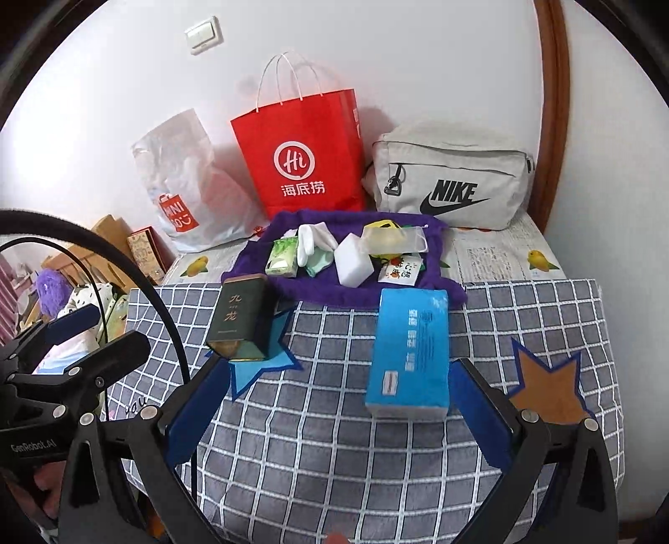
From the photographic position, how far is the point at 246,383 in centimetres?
33.2

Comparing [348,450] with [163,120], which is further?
[163,120]

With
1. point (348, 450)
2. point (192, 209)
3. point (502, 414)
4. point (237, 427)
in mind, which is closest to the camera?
point (502, 414)

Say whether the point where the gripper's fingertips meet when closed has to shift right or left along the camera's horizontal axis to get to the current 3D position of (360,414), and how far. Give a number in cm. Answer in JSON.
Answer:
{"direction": "right", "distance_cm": 2.4}

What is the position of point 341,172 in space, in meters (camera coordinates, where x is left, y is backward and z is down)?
(-0.003, -0.460, -0.214)

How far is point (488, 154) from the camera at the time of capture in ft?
1.306

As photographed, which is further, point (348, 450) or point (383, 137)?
point (383, 137)

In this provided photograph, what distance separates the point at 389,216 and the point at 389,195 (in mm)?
42

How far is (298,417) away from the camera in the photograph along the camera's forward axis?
0.287 meters

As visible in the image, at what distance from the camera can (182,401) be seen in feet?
0.228

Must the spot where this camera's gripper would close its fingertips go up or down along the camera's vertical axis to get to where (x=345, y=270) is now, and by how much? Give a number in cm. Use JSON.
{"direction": "up", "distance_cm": 5.8}

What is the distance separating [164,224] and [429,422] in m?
0.665

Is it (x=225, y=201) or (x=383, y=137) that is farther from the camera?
(x=225, y=201)

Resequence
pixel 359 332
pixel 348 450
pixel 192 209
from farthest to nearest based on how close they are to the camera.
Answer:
pixel 192 209
pixel 359 332
pixel 348 450

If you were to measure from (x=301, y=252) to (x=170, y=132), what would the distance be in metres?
0.355

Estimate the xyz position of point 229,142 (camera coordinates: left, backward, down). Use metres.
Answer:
(0.281, -0.544, -0.364)

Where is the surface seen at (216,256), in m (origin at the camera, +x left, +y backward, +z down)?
(0.289, -0.552, -0.065)

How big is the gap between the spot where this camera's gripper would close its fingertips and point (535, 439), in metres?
0.099

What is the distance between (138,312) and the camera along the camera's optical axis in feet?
1.540

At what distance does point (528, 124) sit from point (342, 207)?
1.743 ft

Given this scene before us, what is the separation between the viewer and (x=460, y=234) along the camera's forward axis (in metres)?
0.467

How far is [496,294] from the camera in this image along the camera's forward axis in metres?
0.346

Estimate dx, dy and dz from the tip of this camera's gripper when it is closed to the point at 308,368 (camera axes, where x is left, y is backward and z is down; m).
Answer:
(0.044, -0.206, 0.077)

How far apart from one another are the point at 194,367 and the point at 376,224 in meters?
0.412

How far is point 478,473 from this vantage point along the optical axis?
19.5cm

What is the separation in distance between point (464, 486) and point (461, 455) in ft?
0.124

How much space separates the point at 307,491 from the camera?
0.223 m
